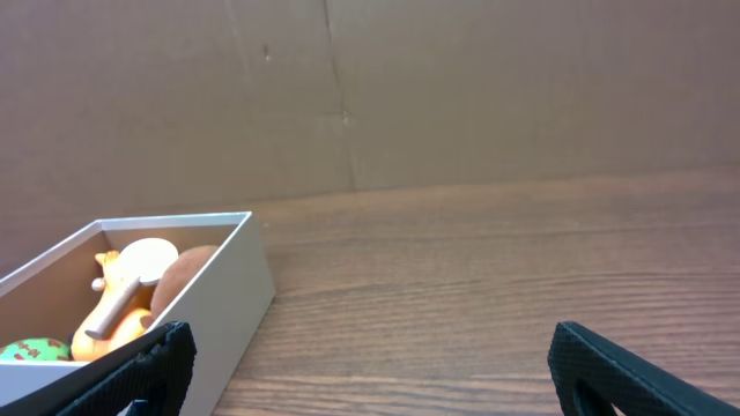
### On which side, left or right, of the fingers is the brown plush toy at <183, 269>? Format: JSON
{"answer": "left"}

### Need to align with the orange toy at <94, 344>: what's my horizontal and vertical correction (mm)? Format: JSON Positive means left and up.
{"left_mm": 225, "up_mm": -159}

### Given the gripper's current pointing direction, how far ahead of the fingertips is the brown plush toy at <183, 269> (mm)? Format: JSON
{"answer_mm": 193}

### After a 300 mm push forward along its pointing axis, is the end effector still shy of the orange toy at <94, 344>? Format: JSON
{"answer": false}

